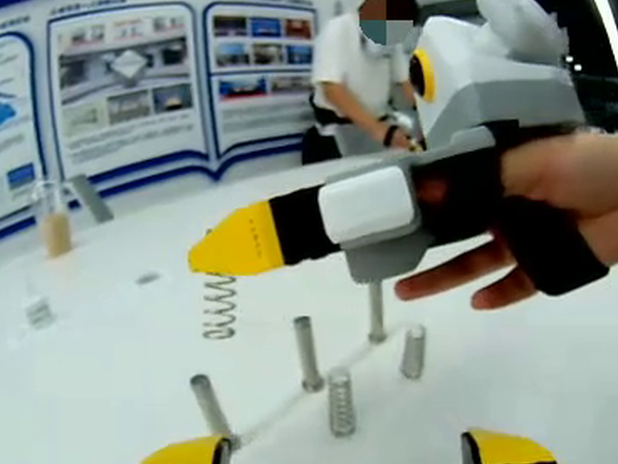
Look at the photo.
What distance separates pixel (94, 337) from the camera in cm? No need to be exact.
34 centimetres
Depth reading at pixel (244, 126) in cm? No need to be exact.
240 centimetres
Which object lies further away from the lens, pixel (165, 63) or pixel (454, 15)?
pixel (454, 15)
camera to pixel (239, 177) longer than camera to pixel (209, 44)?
yes
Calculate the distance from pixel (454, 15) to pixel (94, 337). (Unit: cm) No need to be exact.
303 centimetres
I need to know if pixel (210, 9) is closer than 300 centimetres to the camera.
yes
